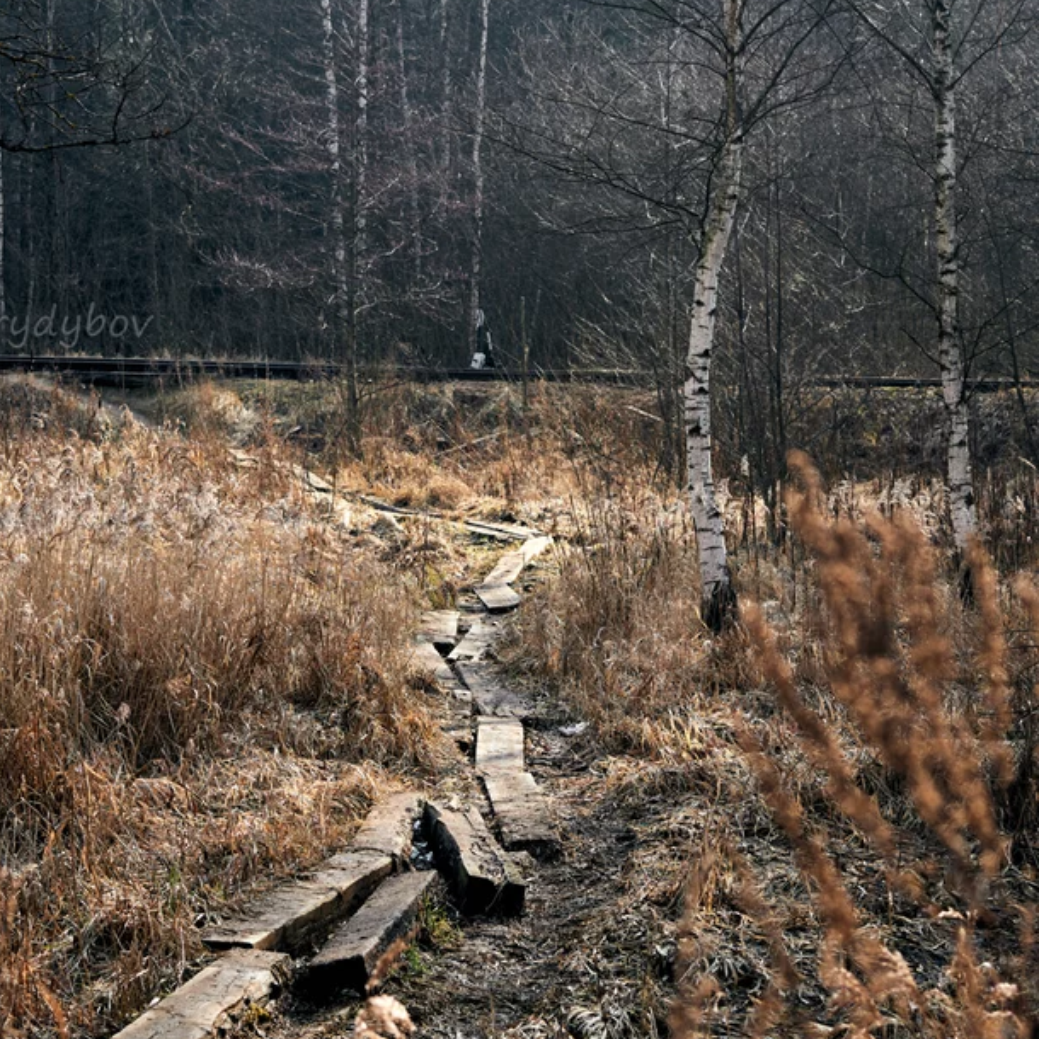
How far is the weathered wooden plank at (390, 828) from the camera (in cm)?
530.1
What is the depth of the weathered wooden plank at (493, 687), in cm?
752.3
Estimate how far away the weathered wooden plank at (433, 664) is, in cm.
777.3
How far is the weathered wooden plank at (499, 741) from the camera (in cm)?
649.6
